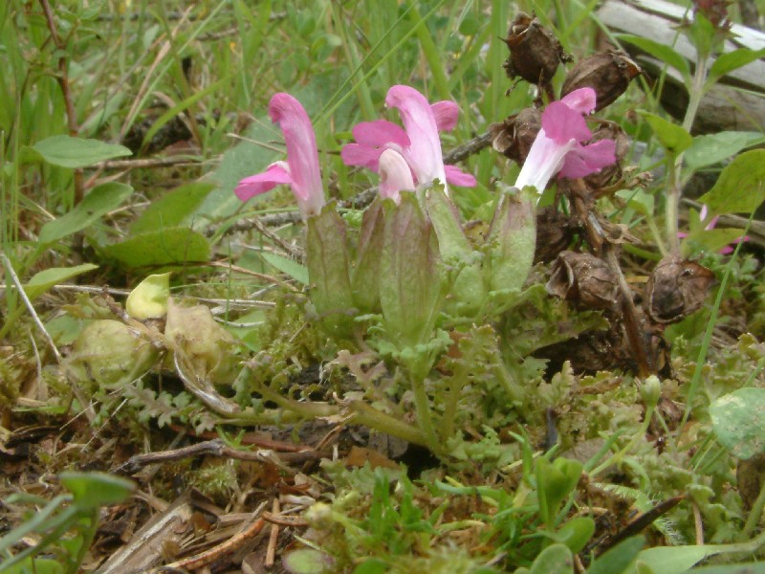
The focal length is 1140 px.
> what depth is the plant stem seen at (677, 162) at
Looks like 129 mm.
> How big is the depth gap between the dried twig seen at (360, 197) and the pedicularis sylvatica plant seen at (420, 231)?
I'd say 42 mm.
> From the camera's point of view, is pixel (401, 272) more than 200 mm away?
No.
> Roughly how far is the dried twig seen at (360, 197) from the dried seed pod seen at (602, 76) in the actual scene?
~37 mm
> Straight-line distance, the pink flower seen at (409, 139) to the plant stem seen at (677, 162)?
Best guess: 35 mm.
> Estimate depth: the dried seed pod seen at (602, 76).
115 mm, roughly.
> What distance separates pixel (538, 437) from the camera?
Pixel (538, 437) sits about 105 mm away.
> Can you tell me which is farther away, pixel (114, 271) or the pink flower seen at (409, 139)?
Farther: pixel (114, 271)
